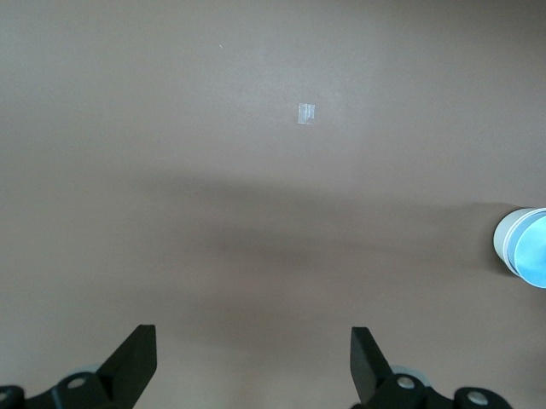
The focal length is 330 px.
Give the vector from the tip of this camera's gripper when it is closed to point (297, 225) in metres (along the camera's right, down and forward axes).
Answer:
(0.047, -0.033, 0.391)

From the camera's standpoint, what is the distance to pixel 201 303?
58.9cm

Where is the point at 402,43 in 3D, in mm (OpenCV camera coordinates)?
(190, -248, 492)

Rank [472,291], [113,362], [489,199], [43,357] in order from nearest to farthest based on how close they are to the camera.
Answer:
1. [113,362]
2. [489,199]
3. [472,291]
4. [43,357]

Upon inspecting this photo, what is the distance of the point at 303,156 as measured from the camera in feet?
1.739

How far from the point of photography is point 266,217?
0.553 m

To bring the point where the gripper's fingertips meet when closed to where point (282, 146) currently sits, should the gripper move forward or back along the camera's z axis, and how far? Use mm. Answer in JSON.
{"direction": "forward", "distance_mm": 363}

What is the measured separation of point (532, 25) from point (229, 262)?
59.1cm

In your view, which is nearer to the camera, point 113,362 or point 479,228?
point 113,362

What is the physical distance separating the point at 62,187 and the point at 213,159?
0.849 ft

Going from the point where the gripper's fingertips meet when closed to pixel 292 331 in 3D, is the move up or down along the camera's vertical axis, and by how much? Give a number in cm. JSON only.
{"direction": "down", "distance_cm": 16.1}

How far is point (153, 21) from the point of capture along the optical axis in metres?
0.489

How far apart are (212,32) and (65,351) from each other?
0.622 metres

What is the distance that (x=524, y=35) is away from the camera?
0.488 m

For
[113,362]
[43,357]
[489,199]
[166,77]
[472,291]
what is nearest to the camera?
[113,362]

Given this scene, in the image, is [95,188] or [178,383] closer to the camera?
[95,188]

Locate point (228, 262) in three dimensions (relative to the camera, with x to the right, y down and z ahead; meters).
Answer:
(-0.082, 0.094, 0.571)

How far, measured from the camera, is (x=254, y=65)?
50.1 cm

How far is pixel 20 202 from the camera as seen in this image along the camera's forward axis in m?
0.552

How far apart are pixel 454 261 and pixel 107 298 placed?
61.3cm

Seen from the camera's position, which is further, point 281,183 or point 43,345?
point 43,345

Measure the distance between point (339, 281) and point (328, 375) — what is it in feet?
0.628

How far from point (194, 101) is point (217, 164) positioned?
102 millimetres

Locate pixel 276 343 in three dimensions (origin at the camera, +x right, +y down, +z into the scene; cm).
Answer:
(0.2, 24.9, 60.5)

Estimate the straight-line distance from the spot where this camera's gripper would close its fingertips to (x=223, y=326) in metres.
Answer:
0.468

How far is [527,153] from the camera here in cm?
52.5

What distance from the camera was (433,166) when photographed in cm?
53.1
